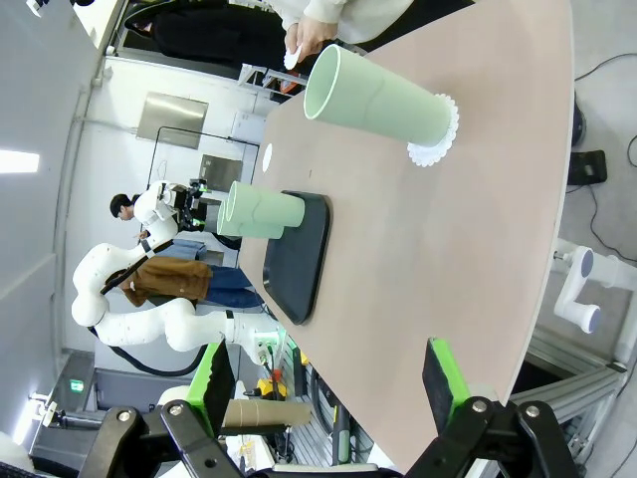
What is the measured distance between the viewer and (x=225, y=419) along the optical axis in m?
0.835

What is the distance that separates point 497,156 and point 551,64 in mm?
115

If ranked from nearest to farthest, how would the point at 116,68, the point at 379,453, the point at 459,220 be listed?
the point at 459,220 < the point at 379,453 < the point at 116,68

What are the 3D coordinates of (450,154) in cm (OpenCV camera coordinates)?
(15.3, -11.2, 39.5)

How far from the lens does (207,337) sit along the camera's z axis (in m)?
1.121

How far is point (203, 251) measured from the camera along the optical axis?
456.2 cm

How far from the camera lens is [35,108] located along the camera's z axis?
7.566ft

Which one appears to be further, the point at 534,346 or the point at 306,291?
the point at 534,346

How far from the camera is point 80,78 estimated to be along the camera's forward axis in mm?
3087

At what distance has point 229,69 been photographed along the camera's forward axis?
13.823 ft

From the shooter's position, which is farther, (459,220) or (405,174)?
(405,174)

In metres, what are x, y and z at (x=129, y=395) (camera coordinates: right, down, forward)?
(-2.710, 2.067, 4.384)

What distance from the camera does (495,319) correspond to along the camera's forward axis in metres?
0.309

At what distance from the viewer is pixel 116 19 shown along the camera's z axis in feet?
11.463

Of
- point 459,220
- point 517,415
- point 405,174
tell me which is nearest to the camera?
point 517,415

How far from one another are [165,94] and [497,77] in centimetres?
455.1

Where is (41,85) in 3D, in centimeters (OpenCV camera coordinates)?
(-248.0, -147.5, 227.7)

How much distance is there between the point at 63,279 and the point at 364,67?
490.6cm

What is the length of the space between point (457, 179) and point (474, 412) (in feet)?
1.094

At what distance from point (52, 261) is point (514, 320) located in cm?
455.2

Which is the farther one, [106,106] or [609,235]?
[106,106]

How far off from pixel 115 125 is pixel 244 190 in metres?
4.140

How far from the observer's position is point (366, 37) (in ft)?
2.499
